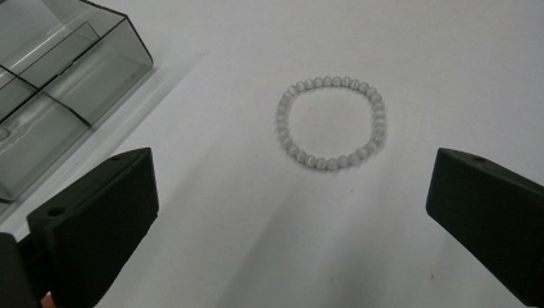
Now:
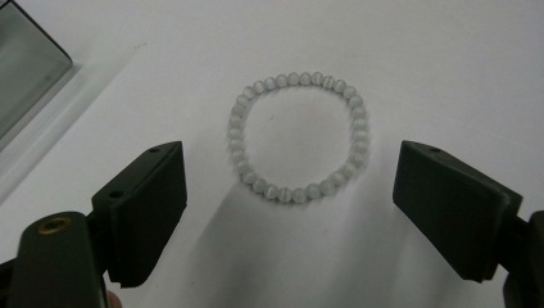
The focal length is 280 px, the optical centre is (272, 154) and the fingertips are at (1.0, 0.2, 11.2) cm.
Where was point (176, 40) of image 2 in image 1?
[233, 50]
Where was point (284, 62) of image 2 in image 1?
[320, 68]
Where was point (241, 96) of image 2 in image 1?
[287, 92]
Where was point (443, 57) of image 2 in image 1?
[447, 67]
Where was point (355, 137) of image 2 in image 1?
[375, 123]
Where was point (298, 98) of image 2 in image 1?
[330, 95]
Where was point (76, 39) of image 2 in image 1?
[153, 47]
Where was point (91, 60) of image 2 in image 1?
[165, 64]
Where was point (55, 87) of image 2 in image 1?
[138, 84]
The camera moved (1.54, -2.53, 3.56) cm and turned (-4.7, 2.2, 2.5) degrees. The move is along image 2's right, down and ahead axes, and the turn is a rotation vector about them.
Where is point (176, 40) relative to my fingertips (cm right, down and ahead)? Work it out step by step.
In image 1: (233, 50)
Lens distortion: small
Corrected for the turn = (233, 50) rotated by (4.7, -2.2, -2.5) degrees = (215, 24)
Disparity in x = 215 - 176 = 39 px
Pixels from centre = 215 - 272 = -57 px
Depth = (focal length · move right - pixels from centre · move ahead) / disparity = (280 · 1.54 - (-57) · 3.56) / 39 = (431.2 - (-202.92)) / 39 = 634.12 / 39 = 16.3 cm
Right of the camera = (x - centre x) · depth / focal length = (176 - 272) · 16.3 / 280 = -5.6 cm
Down from the camera = (y - centre y) · depth / focal length = (40 - 154) · 16.3 / 280 = -6.6 cm
Offset = (right, down, depth) - fingertips = (-5.6, -6.6, 16.3) - (1.0, 0.2, 11.2) = (-6.6, -6.8, 5.1) cm
Would closing now pinch that exact spot? no
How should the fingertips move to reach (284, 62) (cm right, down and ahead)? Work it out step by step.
In image 1: (320, 68)
Lens distortion: small
Corrected for the turn = (320, 68) rotated by (4.7, -2.2, -2.5) degrees = (306, 41)
Disparity in x = 306 - 284 = 22 px
Pixels from centre = 306 - 272 = 34 px
Depth = (focal length · move right - pixels from centre · move ahead) / disparity = (280 · 1.54 - 34 · 3.56) / 22 = (431.2 - 121.04) / 22 = 310.16 / 22 = 14.1 cm
Right of the camera = (x - centre x) · depth / focal length = (284 - 272) · 14.1 / 280 = 0.6 cm
Down from the camera = (y - centre y) · depth / focal length = (62 - 154) · 14.1 / 280 = -4.6 cm
Offset = (right, down, depth) - fingertips = (0.6, -4.6, 14.1) - (1.0, 0.2, 11.2) = (-0.4, -4.8, 2.9) cm
Would closing now pinch that exact spot? no
